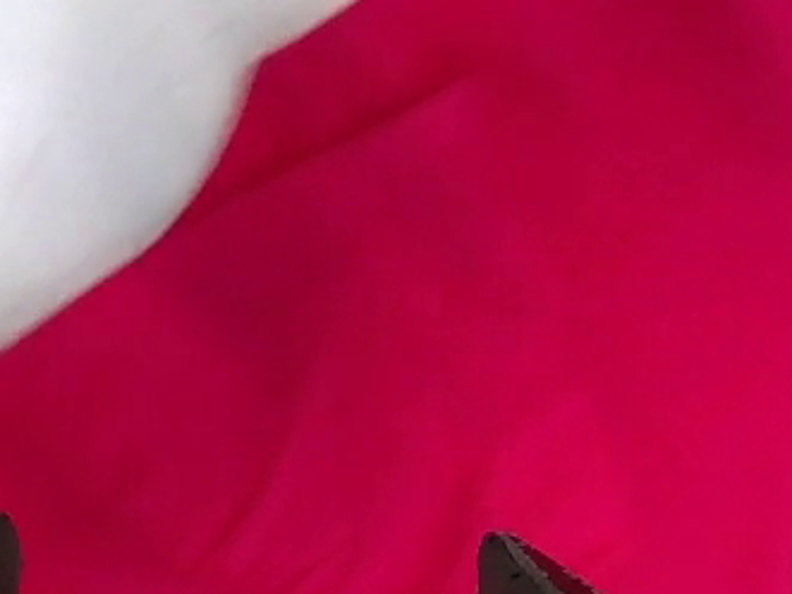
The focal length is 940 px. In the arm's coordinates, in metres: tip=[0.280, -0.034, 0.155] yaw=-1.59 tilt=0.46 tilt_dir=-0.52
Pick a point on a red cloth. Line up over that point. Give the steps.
Red cloth: at (613, 250)
Where the gripper would land: (157, 273)
Gap right in the image: about 0.146 m
Gap up in the image: about -0.001 m
Image right, in the arm's axes = (cos(yaw), sin(yaw)) = (cos(-1.59), sin(-1.59)) = (-0.019, -1.000)
Image up, in the arm's axes = (-sin(yaw), cos(yaw)) = (1.000, -0.019)
Move = gap right * image right + gap up * image up = 0.146 * (-0.019, -1.000) + (-0.001) * (1.000, -0.019) = (-0.004, -0.146) m
Goal = tip + move = (0.280, -0.034) + (-0.004, -0.146) = (0.276, -0.180) m
Length of the move = sqrt((-0.004)^2 + (-0.146)^2) = 0.146 m
Lined up before the move (within 0.02 m)? 0.146 >= 0.02, so no
